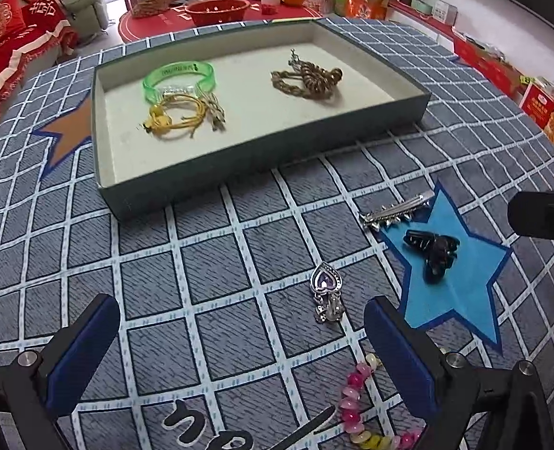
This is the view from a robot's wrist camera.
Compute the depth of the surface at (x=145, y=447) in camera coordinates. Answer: 10.3 cm.
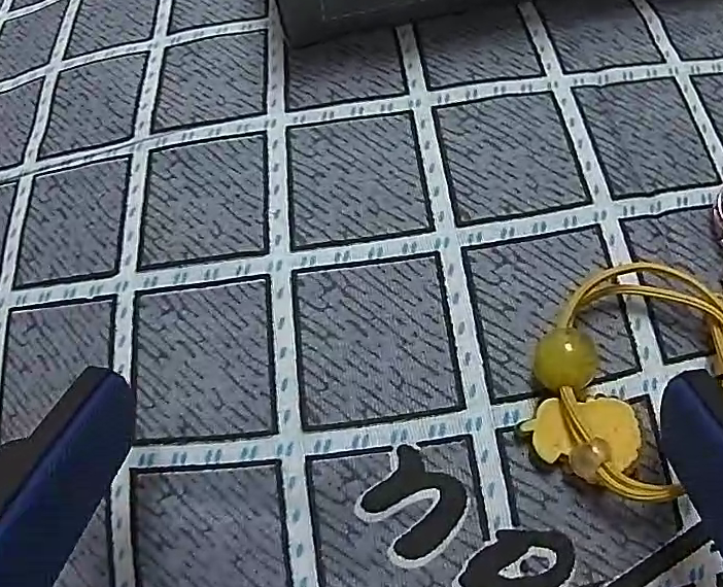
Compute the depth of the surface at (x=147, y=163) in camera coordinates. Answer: 16.5 cm.
